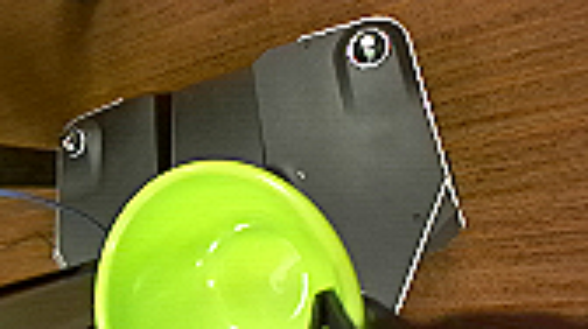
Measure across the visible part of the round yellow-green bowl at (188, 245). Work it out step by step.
Actual size: about 10.5 cm
Opposite edges: (103, 245), (341, 245)
Size in the image = 341 - 103 = 238 px
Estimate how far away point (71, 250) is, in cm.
56.6
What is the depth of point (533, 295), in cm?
58.0
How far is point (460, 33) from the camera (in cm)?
59.9
